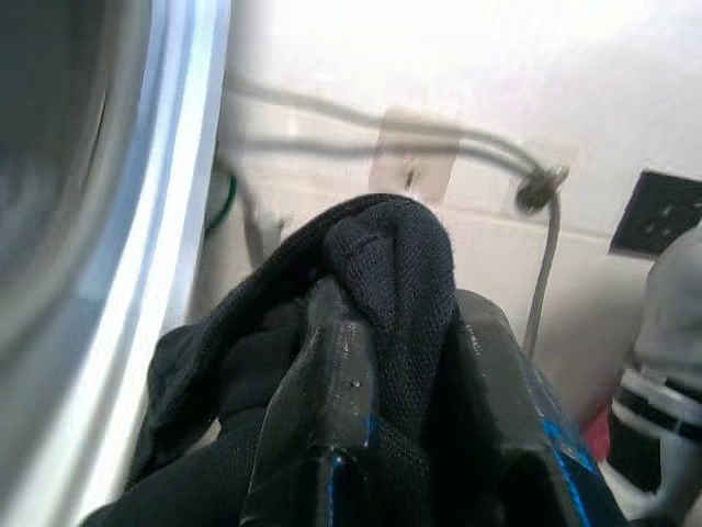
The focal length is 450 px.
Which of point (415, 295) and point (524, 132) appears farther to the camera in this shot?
point (524, 132)

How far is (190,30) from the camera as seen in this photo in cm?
23.4

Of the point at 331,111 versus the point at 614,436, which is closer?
the point at 614,436

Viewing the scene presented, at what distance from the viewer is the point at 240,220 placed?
1.489ft

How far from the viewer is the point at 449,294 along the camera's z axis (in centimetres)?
8.1

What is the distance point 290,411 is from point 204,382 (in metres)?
0.07

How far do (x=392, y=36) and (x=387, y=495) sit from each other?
1.352 ft

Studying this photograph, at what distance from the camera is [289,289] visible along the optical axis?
113 millimetres

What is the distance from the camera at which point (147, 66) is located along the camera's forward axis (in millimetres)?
212

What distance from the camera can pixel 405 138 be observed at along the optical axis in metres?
0.44

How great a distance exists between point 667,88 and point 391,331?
0.51 meters

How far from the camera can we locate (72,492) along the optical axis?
0.16 meters

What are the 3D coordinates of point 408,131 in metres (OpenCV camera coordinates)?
(0.048, -0.130, 0.438)

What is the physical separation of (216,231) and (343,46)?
8.50 inches

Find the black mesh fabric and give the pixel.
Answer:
[384, 251]

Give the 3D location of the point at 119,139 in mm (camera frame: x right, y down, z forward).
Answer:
(-101, -52, 185)

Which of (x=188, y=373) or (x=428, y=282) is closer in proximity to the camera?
(x=428, y=282)

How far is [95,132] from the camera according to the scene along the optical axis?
172mm
